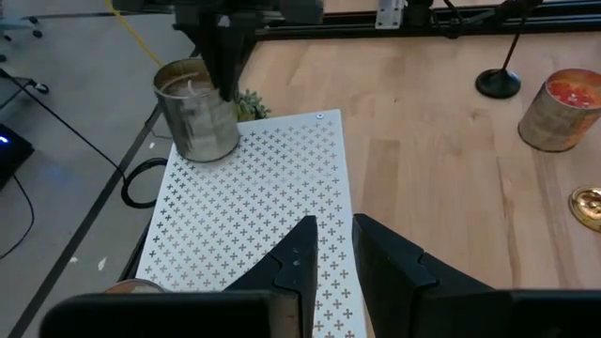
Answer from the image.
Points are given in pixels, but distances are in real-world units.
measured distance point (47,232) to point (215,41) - 192.6 centimetres.
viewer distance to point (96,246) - 151.9 centimetres.
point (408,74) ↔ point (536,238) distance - 35.1 centimetres.
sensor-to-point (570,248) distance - 37.0 centimetres.
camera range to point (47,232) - 162.1 centimetres.
